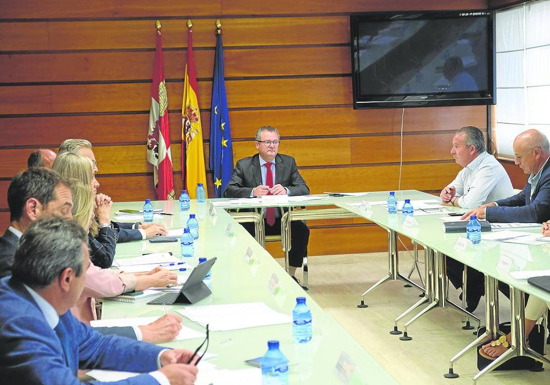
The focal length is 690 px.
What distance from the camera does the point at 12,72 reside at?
23.1 ft

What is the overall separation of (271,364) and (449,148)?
6235mm

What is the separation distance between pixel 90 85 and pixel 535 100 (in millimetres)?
4493

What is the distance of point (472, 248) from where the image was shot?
3730 mm

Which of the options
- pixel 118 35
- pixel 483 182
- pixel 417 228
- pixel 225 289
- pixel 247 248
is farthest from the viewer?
pixel 118 35

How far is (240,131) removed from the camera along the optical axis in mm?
7410

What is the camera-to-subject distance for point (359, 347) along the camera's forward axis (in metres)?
2.20

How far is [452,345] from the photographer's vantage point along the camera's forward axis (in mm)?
4469

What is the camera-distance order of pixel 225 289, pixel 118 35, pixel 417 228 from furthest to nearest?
1. pixel 118 35
2. pixel 417 228
3. pixel 225 289

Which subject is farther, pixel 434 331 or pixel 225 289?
pixel 434 331

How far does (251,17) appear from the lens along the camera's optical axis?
24.0 ft

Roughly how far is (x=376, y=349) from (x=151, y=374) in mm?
2804

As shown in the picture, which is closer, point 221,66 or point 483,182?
point 483,182

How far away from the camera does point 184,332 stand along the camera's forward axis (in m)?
2.41

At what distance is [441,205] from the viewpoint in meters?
5.54

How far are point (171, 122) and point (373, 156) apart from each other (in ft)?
7.31

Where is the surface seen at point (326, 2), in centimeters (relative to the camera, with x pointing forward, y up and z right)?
(737, 202, 54)

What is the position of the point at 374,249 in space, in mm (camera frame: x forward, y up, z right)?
(7727, -633, 1109)

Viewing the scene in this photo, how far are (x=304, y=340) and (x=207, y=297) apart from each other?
75 cm

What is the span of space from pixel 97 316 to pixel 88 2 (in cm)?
438

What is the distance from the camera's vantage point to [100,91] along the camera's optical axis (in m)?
7.18

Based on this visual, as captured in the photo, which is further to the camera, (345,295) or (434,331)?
(345,295)

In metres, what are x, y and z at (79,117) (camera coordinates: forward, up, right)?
(7.18, 0.78, -2.03)
